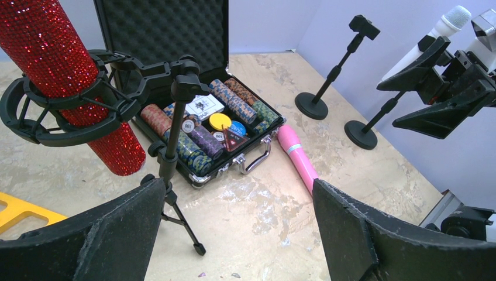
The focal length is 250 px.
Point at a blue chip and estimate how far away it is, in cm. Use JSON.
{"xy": [236, 127], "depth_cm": 57.6}
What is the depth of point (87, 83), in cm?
17.0
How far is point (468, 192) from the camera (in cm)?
70.7
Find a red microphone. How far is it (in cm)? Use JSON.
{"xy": [40, 41], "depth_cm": 14.0}
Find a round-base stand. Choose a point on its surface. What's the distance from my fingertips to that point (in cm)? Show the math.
Where the fingertips would meet: pixel (238, 184), depth ≈ 14.8 cm
Round-base stand: pixel (362, 139), depth ≈ 74.1 cm
Forward = object depth - fingertip depth = 74.1 - 14.8 = 59.3 cm
Right of the fingertips ≈ 33.5 cm
Down from the fingertips ≈ -3.5 cm
Distance = √(forward² + right² + down²) = √(59.3² + 33.5² + (-3.5)²) = 68.2 cm
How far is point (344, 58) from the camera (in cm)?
65.7
